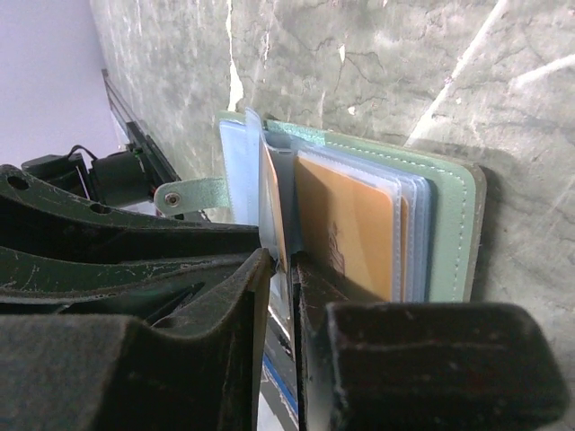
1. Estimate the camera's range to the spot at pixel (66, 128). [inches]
about 24.7in
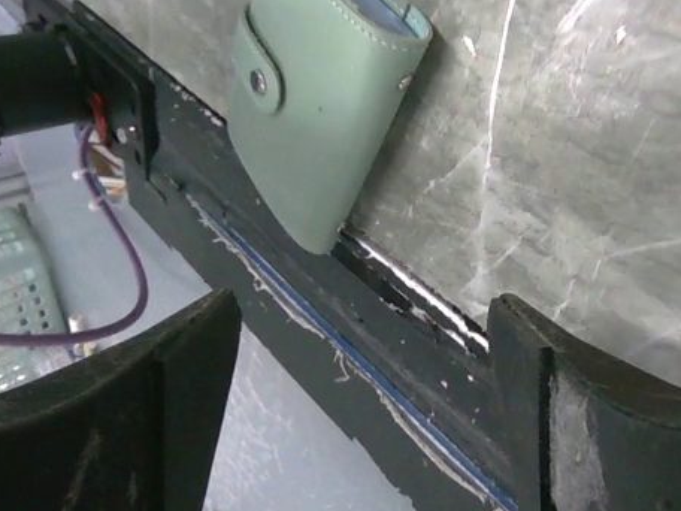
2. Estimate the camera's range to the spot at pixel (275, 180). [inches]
about 9.5in
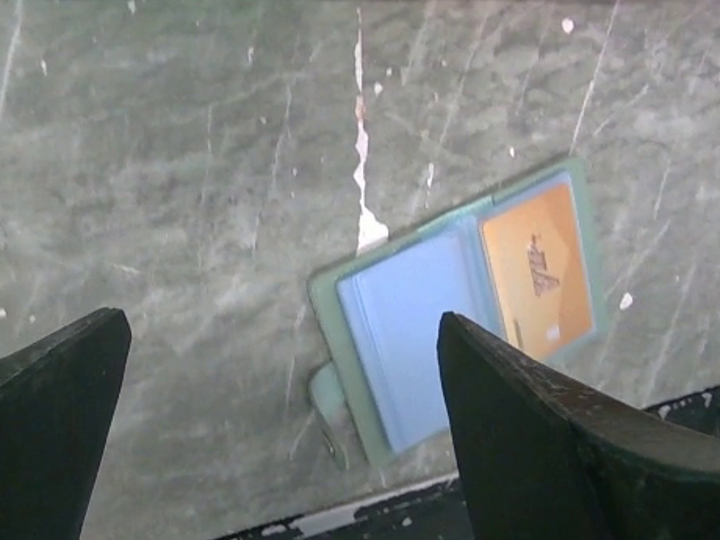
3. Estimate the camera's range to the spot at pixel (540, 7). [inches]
about 11.7in
